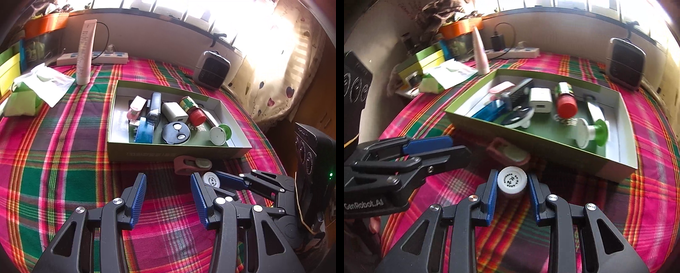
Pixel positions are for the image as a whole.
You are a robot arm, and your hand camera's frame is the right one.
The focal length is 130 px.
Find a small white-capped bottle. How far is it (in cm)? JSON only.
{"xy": [512, 180], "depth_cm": 10.9}
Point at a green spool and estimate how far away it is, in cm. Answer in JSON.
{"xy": [593, 132], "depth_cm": 12.1}
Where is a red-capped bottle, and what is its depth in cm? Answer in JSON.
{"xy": [565, 100], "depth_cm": 15.2}
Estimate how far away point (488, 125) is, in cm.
13.5
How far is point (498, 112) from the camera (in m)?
0.18
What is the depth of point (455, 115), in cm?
15.4
